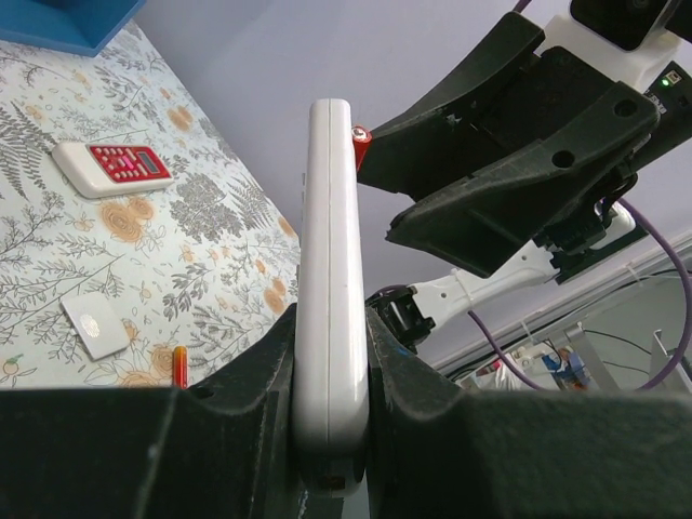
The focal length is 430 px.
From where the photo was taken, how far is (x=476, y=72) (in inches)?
7.69

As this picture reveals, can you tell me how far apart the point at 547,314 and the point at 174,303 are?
678 millimetres

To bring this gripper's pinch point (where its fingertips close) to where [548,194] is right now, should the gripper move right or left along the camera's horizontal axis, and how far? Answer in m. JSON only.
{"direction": "right", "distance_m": 0.095}

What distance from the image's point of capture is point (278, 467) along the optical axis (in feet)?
0.260

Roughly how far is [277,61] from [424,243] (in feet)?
2.170

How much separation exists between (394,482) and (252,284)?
47.8 cm

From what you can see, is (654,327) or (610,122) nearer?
(610,122)

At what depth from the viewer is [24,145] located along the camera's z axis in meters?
0.347

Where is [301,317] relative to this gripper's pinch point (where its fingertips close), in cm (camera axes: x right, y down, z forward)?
(-0.7, -0.5, -4.9)

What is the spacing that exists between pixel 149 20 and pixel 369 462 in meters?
0.852

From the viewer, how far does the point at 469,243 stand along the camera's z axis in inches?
7.67

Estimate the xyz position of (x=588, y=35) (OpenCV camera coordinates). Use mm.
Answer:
(119, -108, 199)

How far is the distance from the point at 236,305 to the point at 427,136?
1.114ft

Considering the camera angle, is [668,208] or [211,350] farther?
[668,208]

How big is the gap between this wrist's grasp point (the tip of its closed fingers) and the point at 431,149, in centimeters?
10.5

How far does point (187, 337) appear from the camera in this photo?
383 millimetres

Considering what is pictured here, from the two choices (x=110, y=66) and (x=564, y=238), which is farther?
(x=110, y=66)

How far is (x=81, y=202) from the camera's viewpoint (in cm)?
36.5

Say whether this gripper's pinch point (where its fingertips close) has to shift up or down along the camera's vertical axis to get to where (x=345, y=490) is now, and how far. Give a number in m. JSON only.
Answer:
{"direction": "down", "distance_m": 0.033}

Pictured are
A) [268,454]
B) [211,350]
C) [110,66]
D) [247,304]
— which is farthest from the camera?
[110,66]

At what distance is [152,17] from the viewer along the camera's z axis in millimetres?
725

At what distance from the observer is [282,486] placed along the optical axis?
0.086 meters

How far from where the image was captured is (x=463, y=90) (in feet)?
0.627

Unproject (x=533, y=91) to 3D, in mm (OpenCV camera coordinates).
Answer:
(95, -83, 203)

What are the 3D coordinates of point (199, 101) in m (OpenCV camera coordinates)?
(-0.249, -0.292, 0.760)

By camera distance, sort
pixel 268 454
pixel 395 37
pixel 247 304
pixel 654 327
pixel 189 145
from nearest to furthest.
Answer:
pixel 268 454 → pixel 247 304 → pixel 189 145 → pixel 395 37 → pixel 654 327

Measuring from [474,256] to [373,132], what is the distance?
7.5cm
